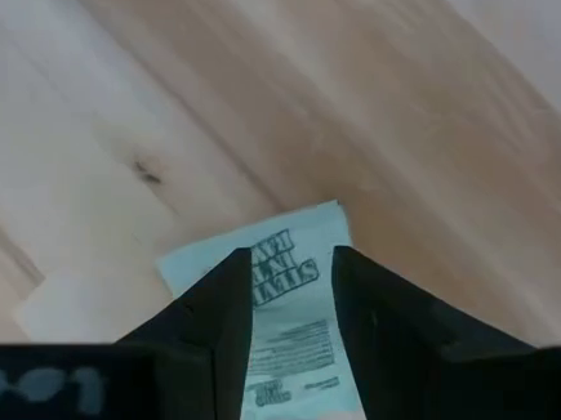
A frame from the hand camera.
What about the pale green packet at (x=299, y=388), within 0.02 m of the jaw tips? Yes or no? no
